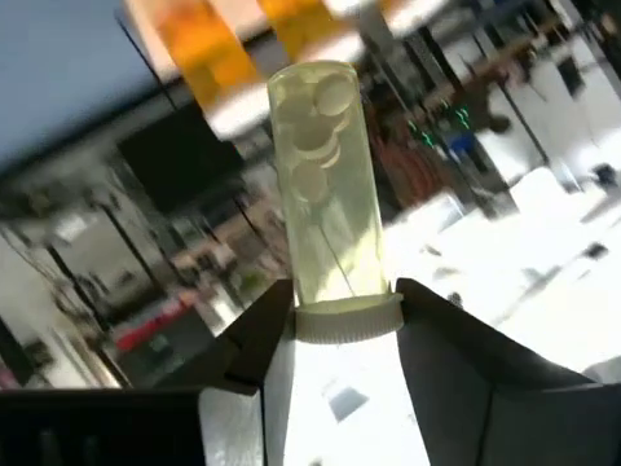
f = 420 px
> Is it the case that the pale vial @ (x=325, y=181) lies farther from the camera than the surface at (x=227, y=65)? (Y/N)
N
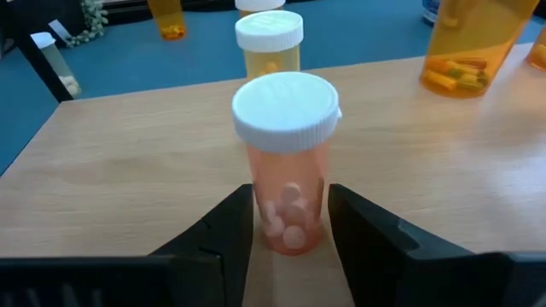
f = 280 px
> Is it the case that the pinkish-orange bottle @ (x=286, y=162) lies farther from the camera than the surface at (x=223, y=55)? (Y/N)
N
